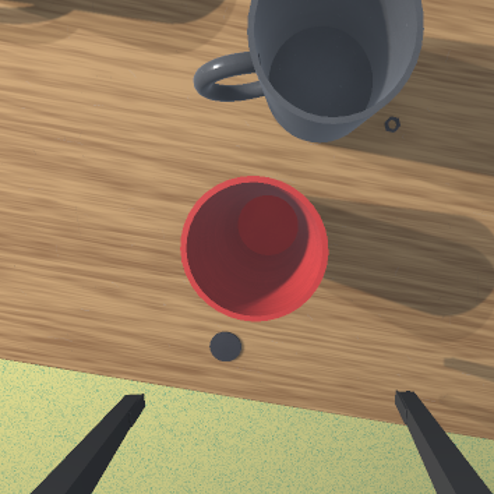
Tell me which way, left or right, the TCP should go for the coin. Answer: left
In the wrist cam, what up/down offset separates the end effector's pointing axis from the nut? Answer: up: 0.132 meters
Can you tell which is nearer the fingertips, the cup at (254,249) or the mug at (323,59)? Answer: the cup
Along the direction of approach, how far does point (477,179) lie ahead of the tips? Answer: roughly 0.146 meters
What's the planar correction from the current tool axis to point (433,198)? Answer: right: 0.116 meters, up: 0.077 meters
sideways move needed to align with the nut? Answer: right: 0.084 meters
Check: point (76,38) lies to the left of the end effector? Reply YES or NO. Answer: YES
